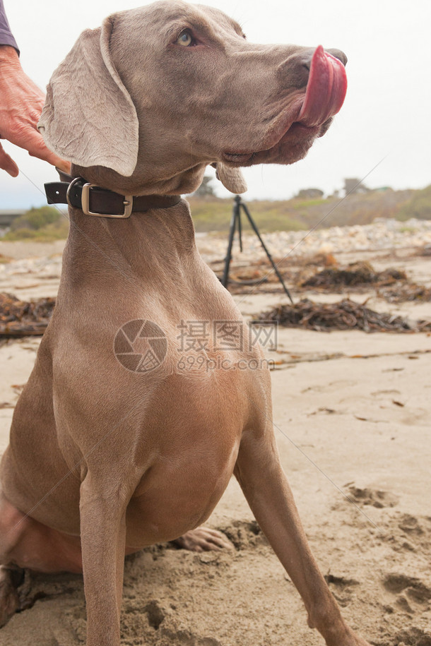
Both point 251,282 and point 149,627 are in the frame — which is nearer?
point 149,627

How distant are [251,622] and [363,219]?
26590 millimetres

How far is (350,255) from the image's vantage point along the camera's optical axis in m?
14.1

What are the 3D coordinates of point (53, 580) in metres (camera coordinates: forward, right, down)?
(2.26, -0.64, 1.01)

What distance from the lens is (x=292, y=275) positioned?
10.1 meters

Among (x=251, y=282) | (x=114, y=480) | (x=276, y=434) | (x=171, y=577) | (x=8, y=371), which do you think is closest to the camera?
(x=114, y=480)

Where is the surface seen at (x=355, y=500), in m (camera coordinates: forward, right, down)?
(2.45, 0.58, 0.74)

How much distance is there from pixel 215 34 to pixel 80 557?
1776 mm

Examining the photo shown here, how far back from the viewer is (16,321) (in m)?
6.59

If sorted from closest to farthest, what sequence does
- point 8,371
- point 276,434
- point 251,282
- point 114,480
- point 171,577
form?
point 114,480
point 171,577
point 276,434
point 8,371
point 251,282

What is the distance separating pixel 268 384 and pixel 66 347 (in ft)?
1.95

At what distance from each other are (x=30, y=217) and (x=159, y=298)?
29.9 m

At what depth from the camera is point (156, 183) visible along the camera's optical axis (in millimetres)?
1649

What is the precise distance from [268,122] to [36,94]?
2.75 feet

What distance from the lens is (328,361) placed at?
4.53m

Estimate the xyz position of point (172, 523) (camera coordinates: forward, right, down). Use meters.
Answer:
(1.66, -0.12, 0.57)

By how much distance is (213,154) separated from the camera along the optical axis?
155 cm

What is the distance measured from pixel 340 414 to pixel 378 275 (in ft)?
18.7

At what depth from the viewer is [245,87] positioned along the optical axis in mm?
1463

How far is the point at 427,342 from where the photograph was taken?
492cm

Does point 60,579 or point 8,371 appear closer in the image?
point 60,579

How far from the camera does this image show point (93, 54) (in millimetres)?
1638

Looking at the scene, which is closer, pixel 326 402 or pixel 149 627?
pixel 149 627
